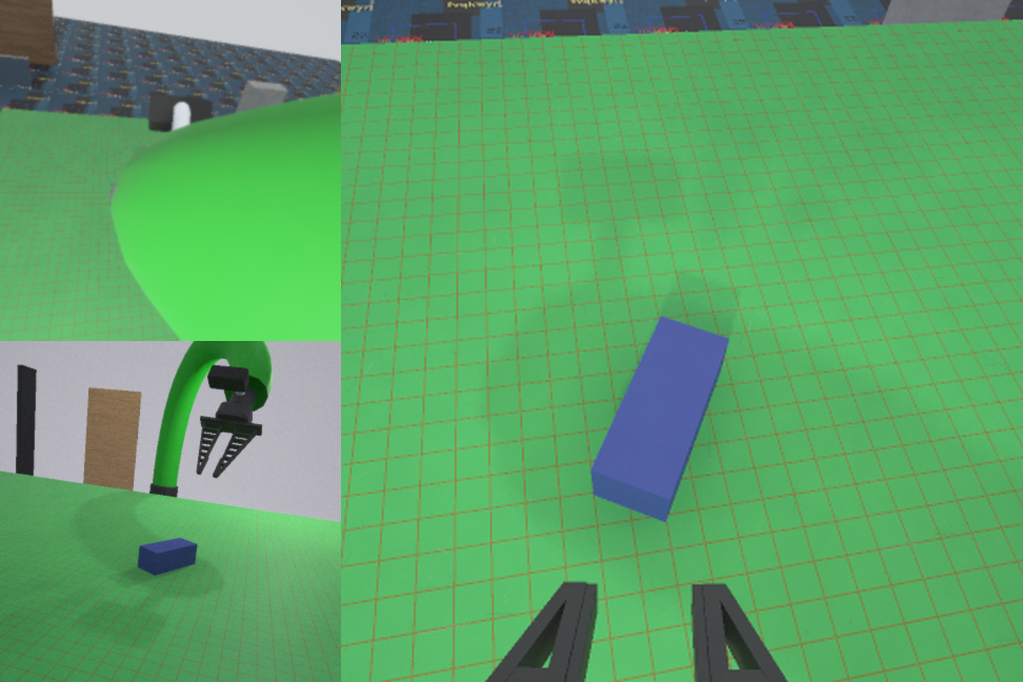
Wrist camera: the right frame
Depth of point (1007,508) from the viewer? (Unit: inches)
Roughly 10.6in.
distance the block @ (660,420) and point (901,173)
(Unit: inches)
Approximately 9.7in.
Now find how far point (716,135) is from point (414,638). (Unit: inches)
Roughly 12.6in.
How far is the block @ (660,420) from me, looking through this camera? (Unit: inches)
It's 9.7in away.
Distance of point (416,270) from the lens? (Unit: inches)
12.3in.
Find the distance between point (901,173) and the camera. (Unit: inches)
I'd say 15.2in.
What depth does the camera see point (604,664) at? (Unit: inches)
Point (604,664) sits about 8.7in away.
